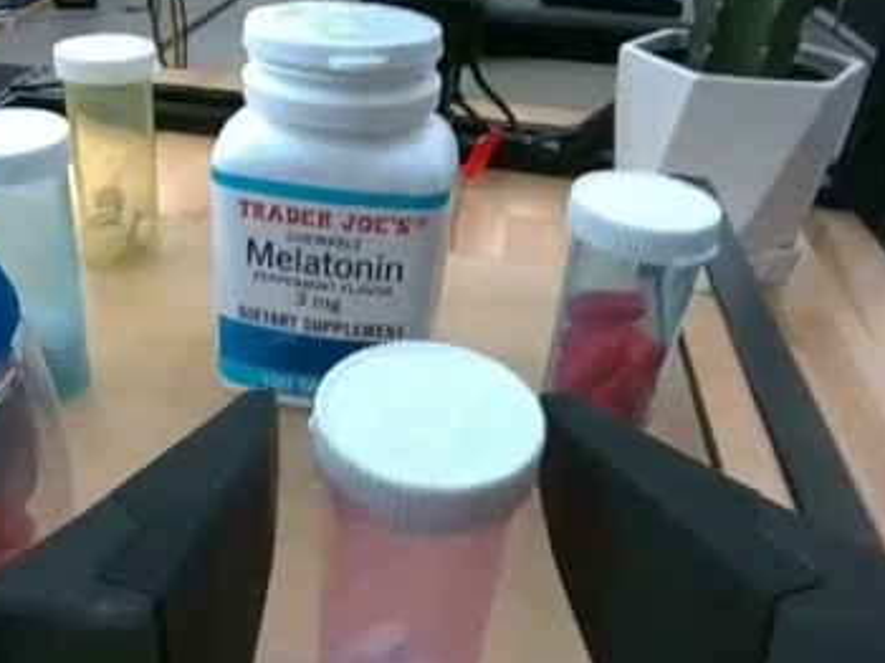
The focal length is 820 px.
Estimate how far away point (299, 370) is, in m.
0.18
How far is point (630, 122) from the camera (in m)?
0.53
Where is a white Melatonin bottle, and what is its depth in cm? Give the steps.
Location: (335, 201)
Endpoints: (211, 201), (453, 201)
Apparent size = 453 - 211 = 242 px
Actual size ~ 4.9 cm
Distance from the camera = focal length * actual size / apparent size = 820 * 4.9 / 242 = 16.6 cm
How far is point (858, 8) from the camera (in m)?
0.63
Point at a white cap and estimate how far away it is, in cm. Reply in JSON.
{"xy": [426, 504], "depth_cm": 8.1}
